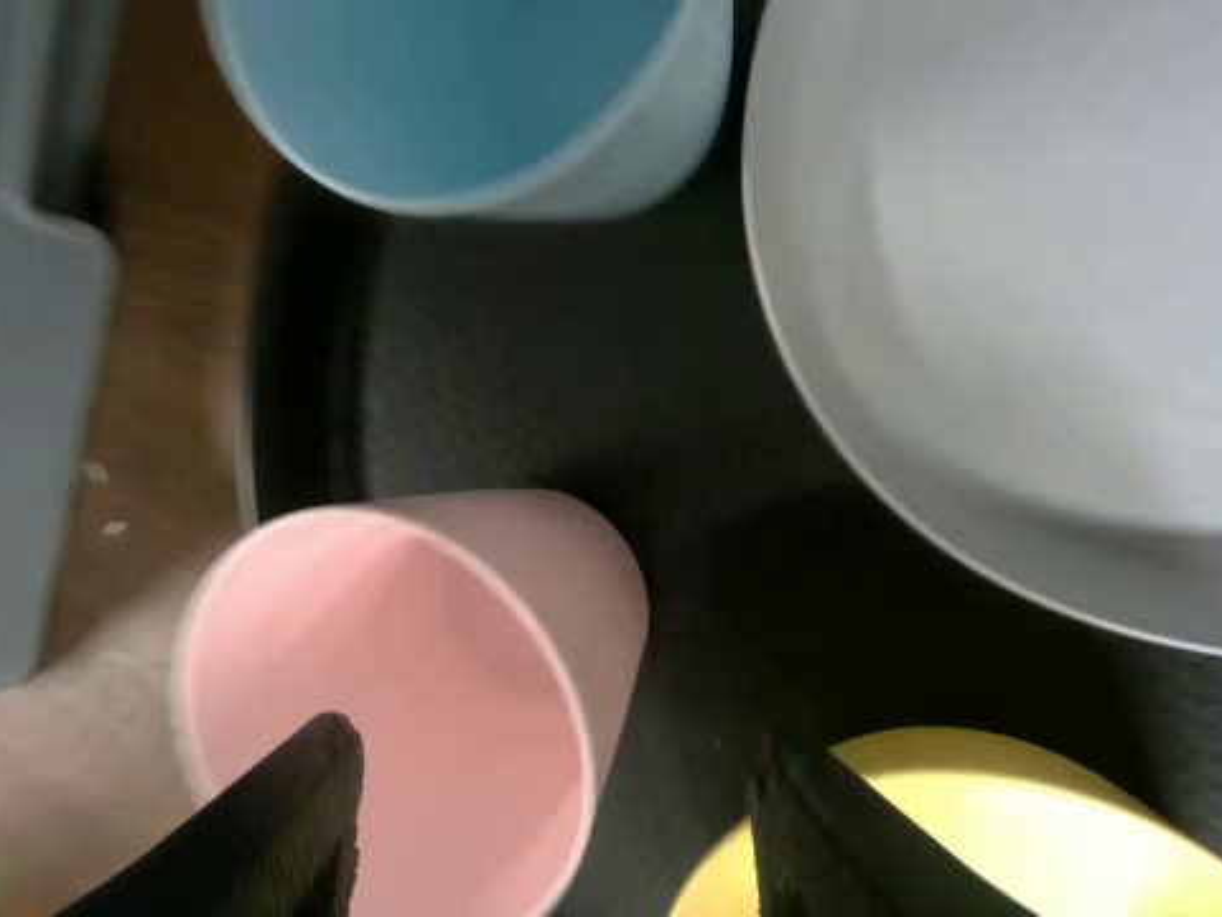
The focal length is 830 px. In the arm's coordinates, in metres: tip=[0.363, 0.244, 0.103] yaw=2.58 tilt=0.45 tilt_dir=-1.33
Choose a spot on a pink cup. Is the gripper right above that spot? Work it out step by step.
Pink cup: pixel (436, 615)
Spot straight below the gripper: (701, 553)
Gap right in the picture ≈ -0.052 m
Gap up in the picture ≈ -0.010 m
Picture right, in the arm's axes = (cos(yaw), sin(yaw)) = (cos(2.58), sin(2.58)) = (-0.846, 0.533)
Picture up, in the arm's axes = (-sin(yaw), cos(yaw)) = (-0.533, -0.846)
Move = gap right * picture right + gap up * picture up = -0.052 * (-0.846, 0.533) + (-0.010) * (-0.533, -0.846) = (0.049, -0.019) m
New position = tip + move = (0.363, 0.244) + (0.049, -0.019) = (0.412, 0.225) m
Distance to move = sqrt(0.049^2 + (-0.019)^2) = 0.053 m
Lined up (within 0.02 m)? 0.053 >= 0.02, so no
